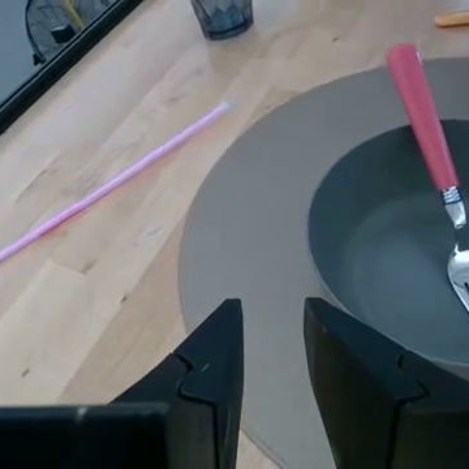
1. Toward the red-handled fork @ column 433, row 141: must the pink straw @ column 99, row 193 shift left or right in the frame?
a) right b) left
a)
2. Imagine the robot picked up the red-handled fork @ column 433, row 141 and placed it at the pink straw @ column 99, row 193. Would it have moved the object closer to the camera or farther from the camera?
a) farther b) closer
a)
